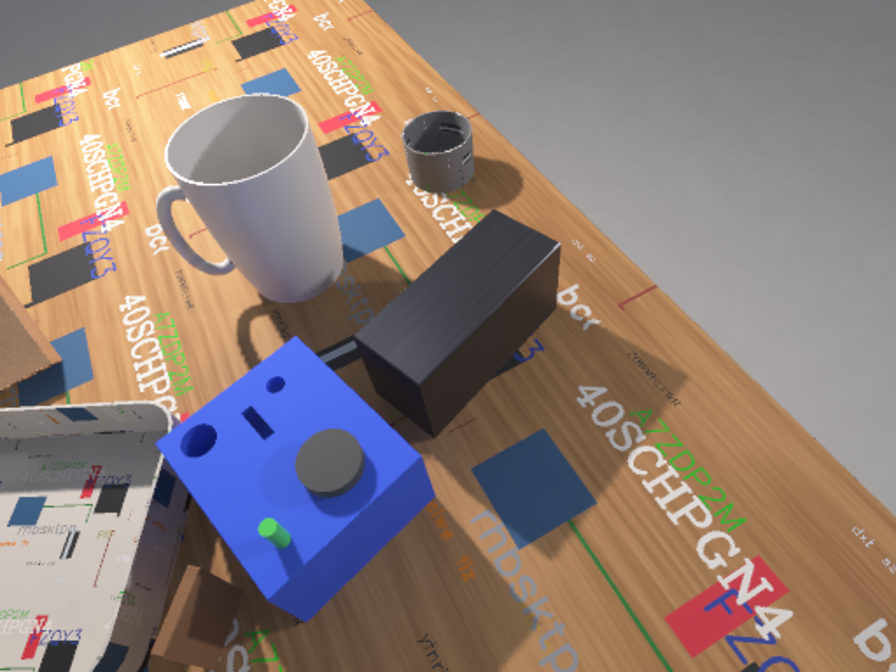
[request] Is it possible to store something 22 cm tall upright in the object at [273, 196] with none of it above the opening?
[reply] no
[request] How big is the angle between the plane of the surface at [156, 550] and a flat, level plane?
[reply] roughly 90 deg
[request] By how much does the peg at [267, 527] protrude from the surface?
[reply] roughly 2 cm
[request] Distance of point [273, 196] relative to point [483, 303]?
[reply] roughly 16 cm
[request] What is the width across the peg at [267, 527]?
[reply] roughly 1 cm
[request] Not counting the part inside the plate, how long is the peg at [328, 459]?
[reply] roughly 1 cm
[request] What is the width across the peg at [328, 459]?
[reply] roughly 4 cm
